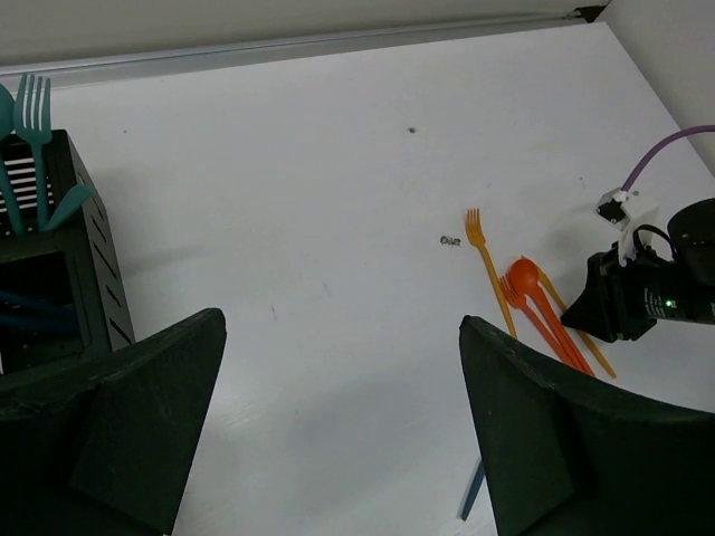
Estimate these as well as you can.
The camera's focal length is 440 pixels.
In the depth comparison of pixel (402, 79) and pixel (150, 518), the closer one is pixel (150, 518).
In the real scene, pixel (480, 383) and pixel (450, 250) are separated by 44 cm, point to point.
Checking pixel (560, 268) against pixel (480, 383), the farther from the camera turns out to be pixel (560, 268).
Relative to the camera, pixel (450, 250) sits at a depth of 55 cm.
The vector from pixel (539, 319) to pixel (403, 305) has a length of 18 cm.
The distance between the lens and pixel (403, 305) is 51 cm.
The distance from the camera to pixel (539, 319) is 54 cm.
